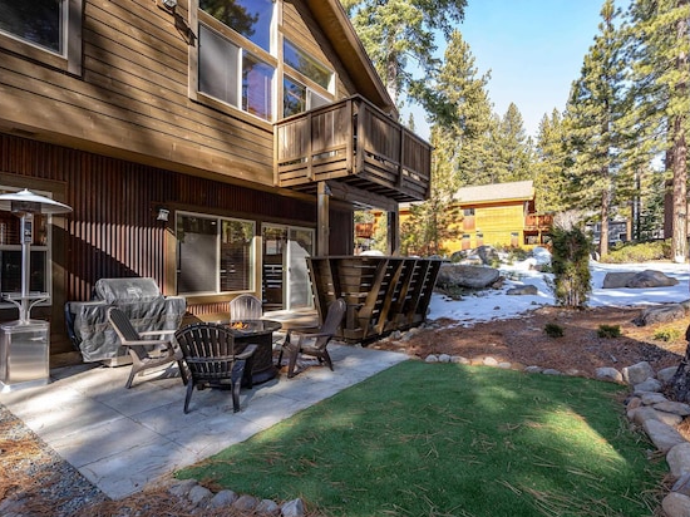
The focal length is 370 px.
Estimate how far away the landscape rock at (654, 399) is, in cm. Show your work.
Edge pixels: (641, 400), (663, 395)
Real span ~ 20.4 cm
Span in the image = sqrt((663 - 641)**2 + (400 - 395)**2) = 23 px
Depth = focal length * real span / span in the image = 370 * 20.4 / 23 = 328.2 cm
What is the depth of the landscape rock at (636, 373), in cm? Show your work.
Edge pixels: (623, 378), (652, 368)
Real span ~ 33.3 cm
Span in the image = sqrt((652 - 623)**2 + (378 - 368)**2) = 31 px
Depth = focal length * real span / span in the image = 370 * 33.3 / 31 = 397.5 cm
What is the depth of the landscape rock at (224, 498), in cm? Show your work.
Edge pixels: (210, 503), (236, 494)
Real span ~ 15.7 cm
Span in the image = sqrt((236 - 210)**2 + (503 - 494)**2) = 28 px
Depth = focal length * real span / span in the image = 370 * 15.7 / 28 = 207.5 cm
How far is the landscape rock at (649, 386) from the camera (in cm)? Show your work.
Edge pixels: (633, 387), (661, 385)
Real span ~ 28.0 cm
Span in the image = sqrt((661 - 633)**2 + (387 - 385)**2) = 28 px
Depth = focal length * real span / span in the image = 370 * 28.0 / 28 = 370.0 cm
